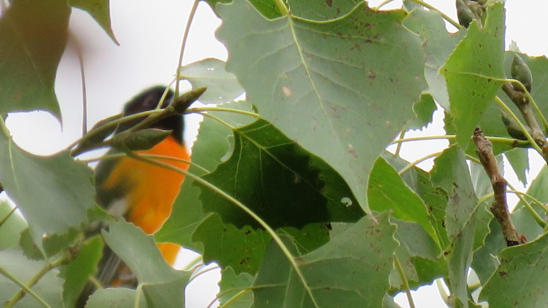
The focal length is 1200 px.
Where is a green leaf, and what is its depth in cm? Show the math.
Position in the image: (328, 81)
Endpoints: (221, 25), (406, 121)
Apparent size = sqrt((406 - 221)^2 + (121 - 25)^2) = 208 px
True size ≈ 9.1 cm
Distance = focal length * true size / apparent size = 1200 * 9.1 / 208 = 52.5 cm
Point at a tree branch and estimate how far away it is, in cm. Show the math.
Position in the image: (497, 189)
Endpoints: (478, 127), (514, 245)
Apparent size = sqrt((514 - 478)^2 + (245 - 127)^2) = 123 px
True size ≈ 6.7 cm
Distance = focal length * true size / apparent size = 1200 * 6.7 / 123 = 65.4 cm
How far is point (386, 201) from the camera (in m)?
0.612
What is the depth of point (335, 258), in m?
0.566
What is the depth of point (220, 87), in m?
0.761
